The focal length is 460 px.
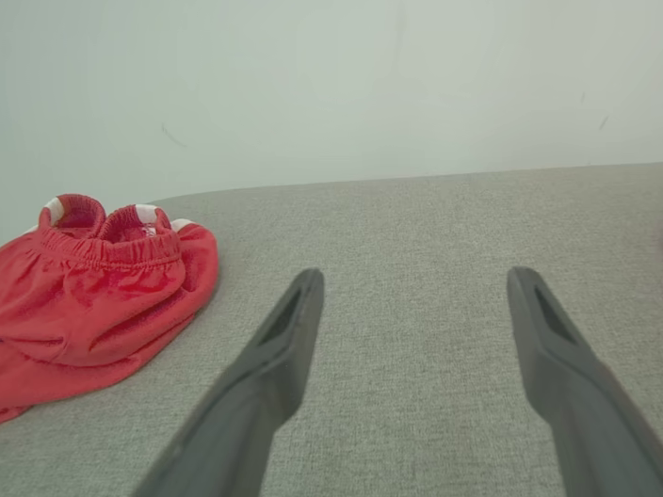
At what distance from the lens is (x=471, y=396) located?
0.217 meters

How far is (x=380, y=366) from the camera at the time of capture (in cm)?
24.4

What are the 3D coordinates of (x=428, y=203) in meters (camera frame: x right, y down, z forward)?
(0.086, -0.040, 0.399)

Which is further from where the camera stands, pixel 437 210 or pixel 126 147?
pixel 126 147

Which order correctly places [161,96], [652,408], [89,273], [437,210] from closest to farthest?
[652,408] < [89,273] < [437,210] < [161,96]

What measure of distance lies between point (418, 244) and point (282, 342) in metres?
0.262

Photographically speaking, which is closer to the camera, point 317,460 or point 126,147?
point 317,460

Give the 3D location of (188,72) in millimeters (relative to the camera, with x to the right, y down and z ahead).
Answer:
(-183, -229, 638)

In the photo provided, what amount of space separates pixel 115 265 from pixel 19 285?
0.189 feet

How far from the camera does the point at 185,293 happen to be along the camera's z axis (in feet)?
1.008

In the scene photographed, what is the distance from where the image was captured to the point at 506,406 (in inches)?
8.18

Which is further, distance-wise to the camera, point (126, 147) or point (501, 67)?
point (126, 147)

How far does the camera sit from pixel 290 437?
0.221 metres

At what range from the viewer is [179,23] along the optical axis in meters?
0.612

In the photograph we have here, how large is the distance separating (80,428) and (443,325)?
20.2cm

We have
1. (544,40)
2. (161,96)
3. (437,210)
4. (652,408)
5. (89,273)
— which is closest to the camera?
(652,408)

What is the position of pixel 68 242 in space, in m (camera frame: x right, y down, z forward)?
(-0.158, -0.003, 0.303)

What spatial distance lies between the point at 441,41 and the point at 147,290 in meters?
0.472

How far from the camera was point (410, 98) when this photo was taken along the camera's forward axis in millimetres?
610

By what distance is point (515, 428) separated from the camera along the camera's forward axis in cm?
19.7

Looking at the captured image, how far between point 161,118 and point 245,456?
0.673 m

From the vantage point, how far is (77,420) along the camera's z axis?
258 mm

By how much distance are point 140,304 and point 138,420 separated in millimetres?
66
